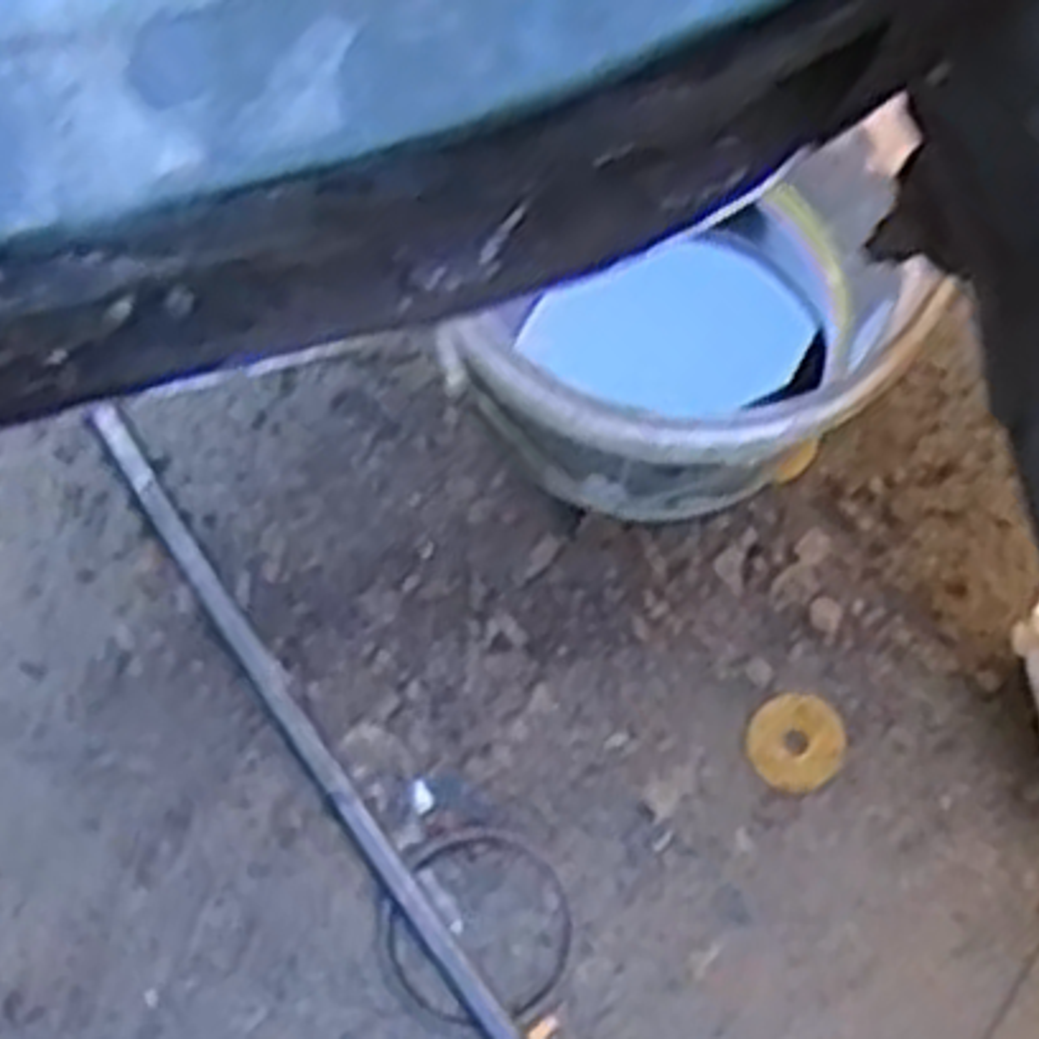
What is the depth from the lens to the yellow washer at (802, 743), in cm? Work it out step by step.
Edge pixels: (744, 743), (847, 743)
Actual size across the line of sight ≈ 6.2 cm
Apparent size = 847 - 744 = 103 px
Focal length ≈ 1690 px
Depth = focal length × actual size / apparent size = 1690 × 6.2 / 103 = 101.7 cm
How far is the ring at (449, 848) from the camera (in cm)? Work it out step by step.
Edge pixels: (473, 826), (473, 1028)
Actual size across the line of sight ≈ 11.6 cm
Apparent size = 1028 - 826 = 202 px
Depth = focal length × actual size / apparent size = 1690 × 11.6 / 202 = 97.0 cm
